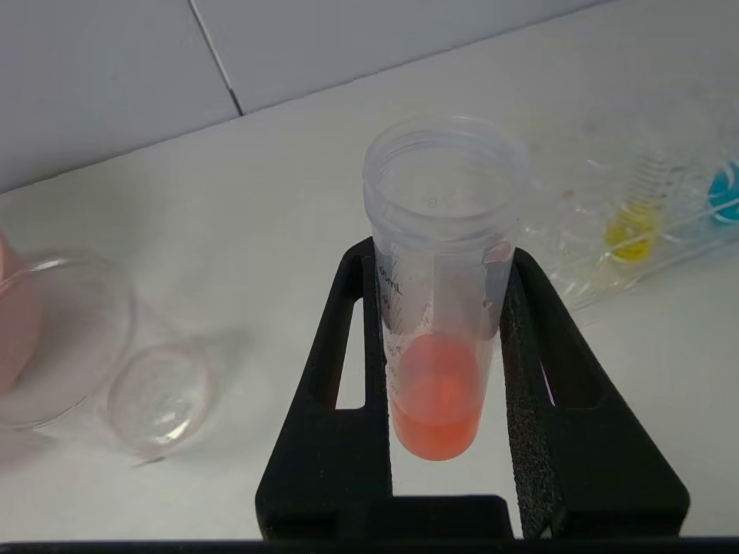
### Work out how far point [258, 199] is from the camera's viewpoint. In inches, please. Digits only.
15.2

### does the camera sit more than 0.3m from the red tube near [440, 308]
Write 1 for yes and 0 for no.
0

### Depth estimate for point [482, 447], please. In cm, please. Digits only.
28.7

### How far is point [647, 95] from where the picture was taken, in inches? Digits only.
15.4

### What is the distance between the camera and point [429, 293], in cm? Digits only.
10.7

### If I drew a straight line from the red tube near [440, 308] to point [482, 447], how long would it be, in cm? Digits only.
20.7

